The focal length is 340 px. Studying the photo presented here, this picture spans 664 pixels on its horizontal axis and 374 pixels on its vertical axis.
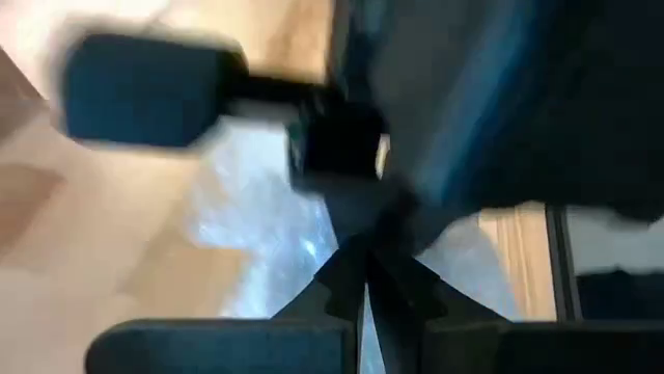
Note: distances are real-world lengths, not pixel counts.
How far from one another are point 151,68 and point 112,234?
20.6 cm

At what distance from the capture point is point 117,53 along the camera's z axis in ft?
0.29

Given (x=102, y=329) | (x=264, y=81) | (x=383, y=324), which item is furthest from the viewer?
(x=102, y=329)

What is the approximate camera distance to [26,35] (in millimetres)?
331

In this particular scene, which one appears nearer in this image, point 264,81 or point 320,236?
point 264,81

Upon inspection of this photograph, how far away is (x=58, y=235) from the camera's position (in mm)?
243

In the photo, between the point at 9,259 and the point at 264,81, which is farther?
the point at 9,259

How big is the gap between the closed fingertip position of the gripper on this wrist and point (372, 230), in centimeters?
1.6

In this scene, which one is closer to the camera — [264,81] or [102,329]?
[264,81]

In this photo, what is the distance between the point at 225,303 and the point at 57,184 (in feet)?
0.55

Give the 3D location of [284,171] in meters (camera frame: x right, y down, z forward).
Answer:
(-0.044, -0.016, 0.297)

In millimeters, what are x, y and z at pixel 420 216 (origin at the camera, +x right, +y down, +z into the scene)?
(32, 10, 125)

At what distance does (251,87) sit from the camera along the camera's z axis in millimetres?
112

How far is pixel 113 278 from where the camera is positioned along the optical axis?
0.23 metres

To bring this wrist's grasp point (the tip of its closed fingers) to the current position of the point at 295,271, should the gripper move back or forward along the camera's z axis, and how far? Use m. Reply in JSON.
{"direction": "forward", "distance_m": 0.145}

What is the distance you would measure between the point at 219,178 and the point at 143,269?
0.09 metres

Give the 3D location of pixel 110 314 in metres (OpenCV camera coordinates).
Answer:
(-0.150, 0.083, 0.223)

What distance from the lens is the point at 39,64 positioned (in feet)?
1.03

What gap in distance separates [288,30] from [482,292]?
0.35 meters

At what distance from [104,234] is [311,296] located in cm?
24.8

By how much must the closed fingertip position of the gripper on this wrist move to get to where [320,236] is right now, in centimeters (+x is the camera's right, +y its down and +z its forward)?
(-2.2, 1.8, 16.3)

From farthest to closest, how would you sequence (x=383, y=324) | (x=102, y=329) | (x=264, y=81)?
(x=102, y=329) → (x=264, y=81) → (x=383, y=324)

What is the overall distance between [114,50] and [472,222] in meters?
0.28

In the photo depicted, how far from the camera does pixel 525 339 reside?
0.04 metres

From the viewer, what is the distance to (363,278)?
0.253ft

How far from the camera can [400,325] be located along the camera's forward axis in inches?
2.73

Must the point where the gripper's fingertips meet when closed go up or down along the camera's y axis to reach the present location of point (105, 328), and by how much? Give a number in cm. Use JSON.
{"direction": "down", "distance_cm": 7.2}
